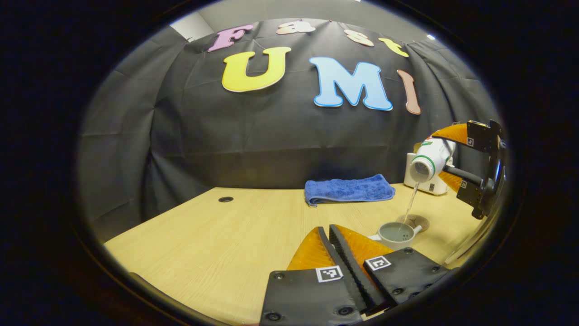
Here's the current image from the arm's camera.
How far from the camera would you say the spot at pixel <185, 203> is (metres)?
Approximately 0.413 metres.
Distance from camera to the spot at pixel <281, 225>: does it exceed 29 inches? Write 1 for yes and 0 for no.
0
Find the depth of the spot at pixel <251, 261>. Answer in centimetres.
18.5 centimetres, roughly.
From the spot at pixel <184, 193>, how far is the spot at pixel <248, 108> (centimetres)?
Looks like 62.4 centimetres.
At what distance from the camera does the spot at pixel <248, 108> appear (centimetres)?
It's 56.1 centimetres away.
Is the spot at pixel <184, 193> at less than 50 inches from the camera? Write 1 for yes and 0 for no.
1
